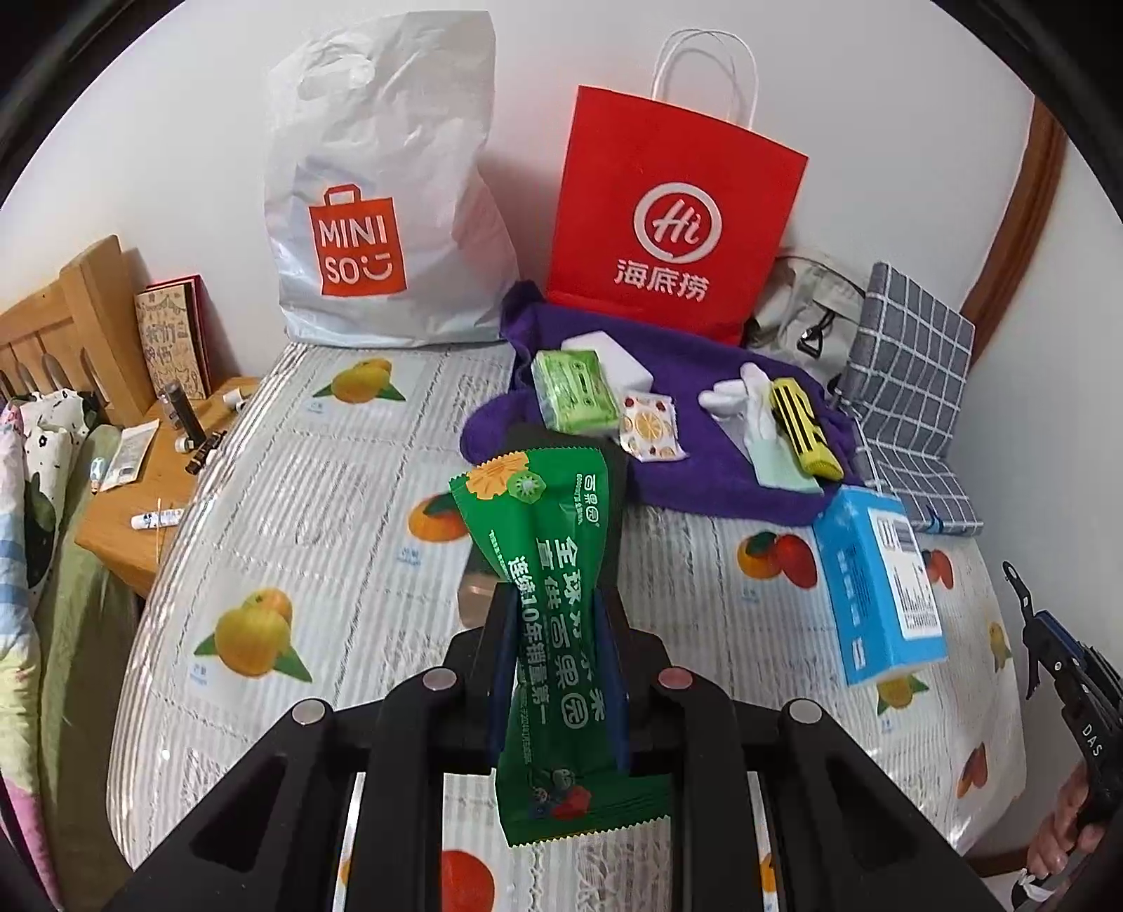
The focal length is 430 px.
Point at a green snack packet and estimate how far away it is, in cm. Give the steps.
Pixel: (575, 397)
Endpoints: (537, 392), (611, 392)
Size in the image = 611 - 537 = 74 px
Actual size: about 6.0 cm
Distance = focal length * actual size / size in the image = 430 * 6.0 / 74 = 34.9 cm
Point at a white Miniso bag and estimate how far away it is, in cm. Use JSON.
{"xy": [387, 232], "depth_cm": 27.6}
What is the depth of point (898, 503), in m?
0.303
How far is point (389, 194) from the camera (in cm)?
25.0
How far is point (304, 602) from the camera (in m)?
0.239
